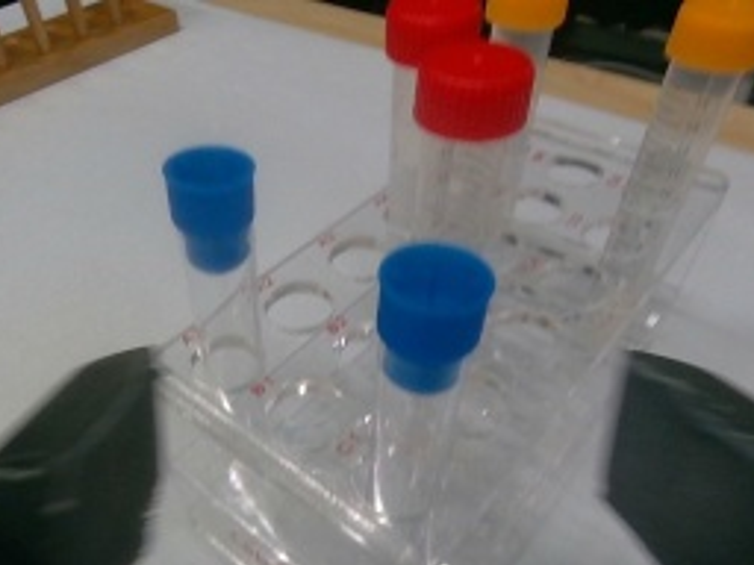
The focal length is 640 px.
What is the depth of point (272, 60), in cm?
43.0
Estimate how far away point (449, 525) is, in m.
0.11
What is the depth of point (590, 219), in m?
0.17
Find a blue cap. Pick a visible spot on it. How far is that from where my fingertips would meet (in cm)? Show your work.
Where the fingertips would meet: at (370, 401), depth ≈ 11.2 cm
Blue cap: at (210, 169), depth ≈ 11.3 cm
Forward = object depth - fingertip depth = 11.3 - 11.2 = 0.1 cm
Right of the fingertips ≈ -2.8 cm
Down from the fingertips ≈ -4.1 cm
Total distance = √(forward² + right² + down²) = √(0.1² + (-2.8)² + (-4.1)²) = 5.0 cm
